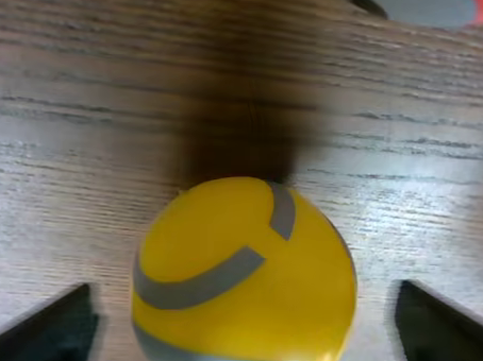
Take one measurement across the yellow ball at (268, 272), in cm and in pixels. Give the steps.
True span ≈ 5.0 cm
Edge pixels: (134, 272), (354, 272)
Apparent span = 354 − 134 = 220 px
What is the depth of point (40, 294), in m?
0.14
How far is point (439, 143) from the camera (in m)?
0.11
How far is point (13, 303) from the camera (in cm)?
13.8
